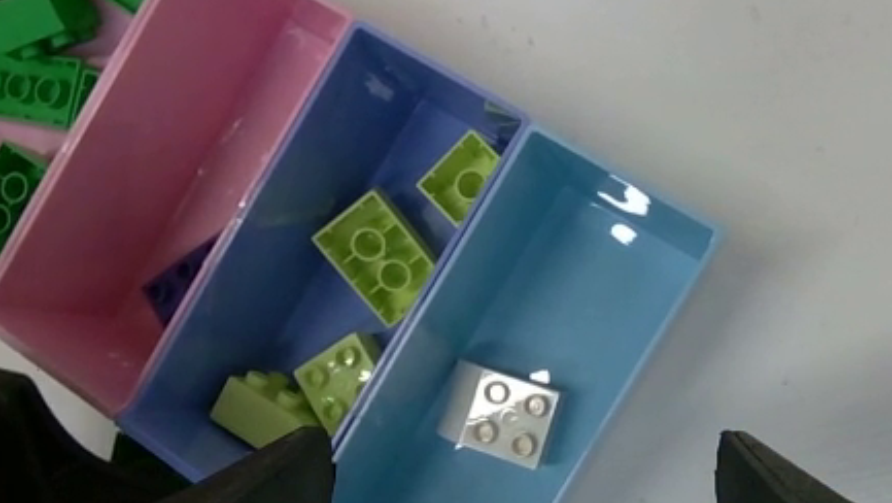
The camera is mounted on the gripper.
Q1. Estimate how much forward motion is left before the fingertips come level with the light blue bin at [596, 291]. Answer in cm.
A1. 14.7 cm.

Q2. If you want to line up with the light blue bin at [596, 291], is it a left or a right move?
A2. Right.

